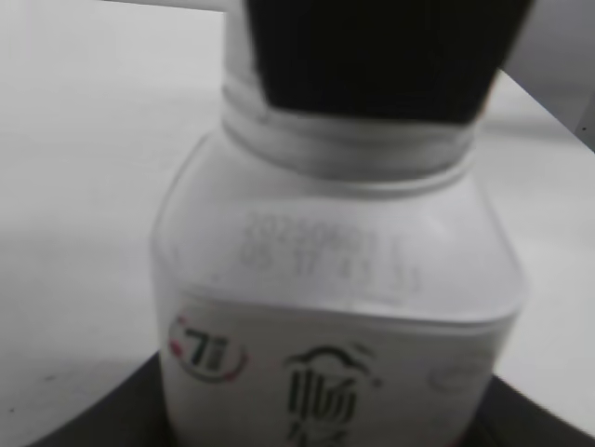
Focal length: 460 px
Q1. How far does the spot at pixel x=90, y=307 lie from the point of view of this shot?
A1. ~169 mm.

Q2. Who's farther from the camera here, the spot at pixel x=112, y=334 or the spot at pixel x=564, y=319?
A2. The spot at pixel x=564, y=319.

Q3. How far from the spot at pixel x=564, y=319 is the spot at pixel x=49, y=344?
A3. ~192 mm.

